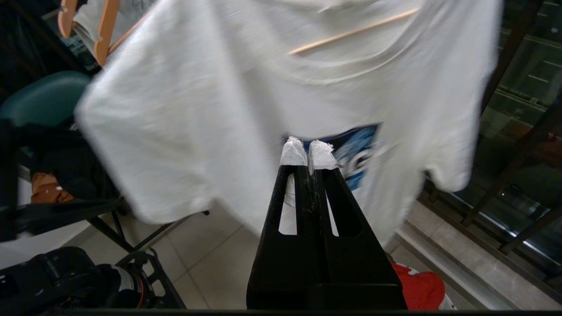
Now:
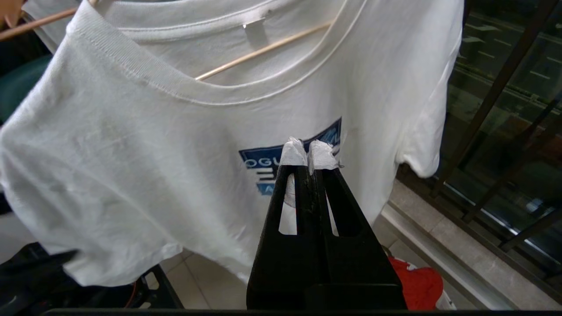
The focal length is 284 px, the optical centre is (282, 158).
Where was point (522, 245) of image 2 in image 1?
[521, 247]
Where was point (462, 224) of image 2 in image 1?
[461, 228]
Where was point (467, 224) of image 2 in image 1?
[467, 227]
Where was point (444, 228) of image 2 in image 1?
[444, 232]
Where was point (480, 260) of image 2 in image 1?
[482, 264]
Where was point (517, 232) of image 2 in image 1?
[516, 234]
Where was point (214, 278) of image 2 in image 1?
[216, 287]
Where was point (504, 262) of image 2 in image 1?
[504, 264]
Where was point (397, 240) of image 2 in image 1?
[399, 246]
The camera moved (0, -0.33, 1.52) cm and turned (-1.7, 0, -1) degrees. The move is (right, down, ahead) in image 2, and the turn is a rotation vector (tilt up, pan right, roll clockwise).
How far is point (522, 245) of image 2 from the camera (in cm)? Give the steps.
Same point in image 1: (521, 247)
Lens distortion: small
Without the rotation = (521, 247) rotated by (1.7, 0, 1) degrees = (517, 242)
Shift in x = 517 - 522 = -5 px, too small to triangulate
Estimated depth ≈ 83.2 cm
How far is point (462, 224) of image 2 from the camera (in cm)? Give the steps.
Same point in image 1: (461, 228)
Lens distortion: small
Without the rotation = (461, 228) rotated by (1.7, 0, 1) degrees = (459, 222)
Shift in x = 459 - 462 = -3 px, too small to triangulate
Estimated depth ≈ 94.9 cm
